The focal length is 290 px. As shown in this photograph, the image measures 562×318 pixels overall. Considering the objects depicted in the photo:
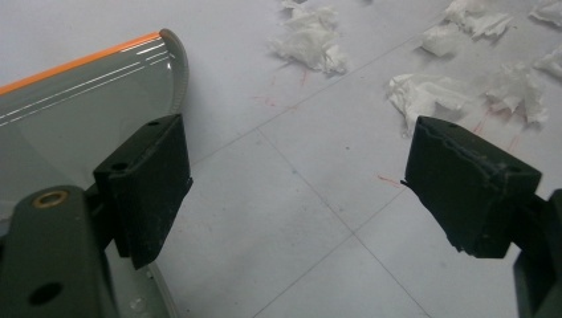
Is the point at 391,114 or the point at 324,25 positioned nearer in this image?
the point at 391,114

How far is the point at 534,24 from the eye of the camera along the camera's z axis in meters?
0.261

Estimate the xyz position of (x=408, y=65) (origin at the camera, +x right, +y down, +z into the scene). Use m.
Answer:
(0.104, -0.077, 0.234)

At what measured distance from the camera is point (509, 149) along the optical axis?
0.190 meters

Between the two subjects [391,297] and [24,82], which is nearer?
[391,297]

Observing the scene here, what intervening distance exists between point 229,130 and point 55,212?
0.141 meters

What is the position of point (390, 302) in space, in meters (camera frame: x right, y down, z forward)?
(0.054, 0.071, 0.141)

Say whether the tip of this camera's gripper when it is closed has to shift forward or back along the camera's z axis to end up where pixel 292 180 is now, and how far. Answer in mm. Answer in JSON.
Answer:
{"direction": "forward", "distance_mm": 71}

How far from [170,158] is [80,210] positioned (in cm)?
2.9

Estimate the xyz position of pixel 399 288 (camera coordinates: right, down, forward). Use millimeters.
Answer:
(60, 66, 145)

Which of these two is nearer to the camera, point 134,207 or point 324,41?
point 134,207

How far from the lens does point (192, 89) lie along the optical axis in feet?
0.720

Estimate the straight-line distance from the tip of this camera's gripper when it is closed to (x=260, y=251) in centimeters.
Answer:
7.4

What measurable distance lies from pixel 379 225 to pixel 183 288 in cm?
11.1

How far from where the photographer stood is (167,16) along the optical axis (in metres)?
0.269

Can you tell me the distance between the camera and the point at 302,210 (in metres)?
0.168

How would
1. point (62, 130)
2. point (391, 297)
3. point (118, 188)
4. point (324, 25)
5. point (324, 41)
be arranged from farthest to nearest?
point (324, 25)
point (324, 41)
point (62, 130)
point (391, 297)
point (118, 188)

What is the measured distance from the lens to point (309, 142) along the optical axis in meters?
0.194

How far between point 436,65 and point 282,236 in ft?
0.619

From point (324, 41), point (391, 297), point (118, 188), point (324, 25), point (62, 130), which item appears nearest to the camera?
point (118, 188)

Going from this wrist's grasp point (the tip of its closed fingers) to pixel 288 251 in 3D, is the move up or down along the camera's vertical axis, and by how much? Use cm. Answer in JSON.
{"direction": "down", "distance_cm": 5.4}

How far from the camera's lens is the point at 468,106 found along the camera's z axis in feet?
0.687

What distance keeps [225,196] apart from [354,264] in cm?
8.2

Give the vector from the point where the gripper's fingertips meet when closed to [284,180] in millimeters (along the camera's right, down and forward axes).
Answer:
(-3, 18, 71)

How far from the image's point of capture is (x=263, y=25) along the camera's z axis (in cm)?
26.0

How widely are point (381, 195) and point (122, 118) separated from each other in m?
0.182

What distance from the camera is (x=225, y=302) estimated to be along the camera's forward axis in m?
0.142
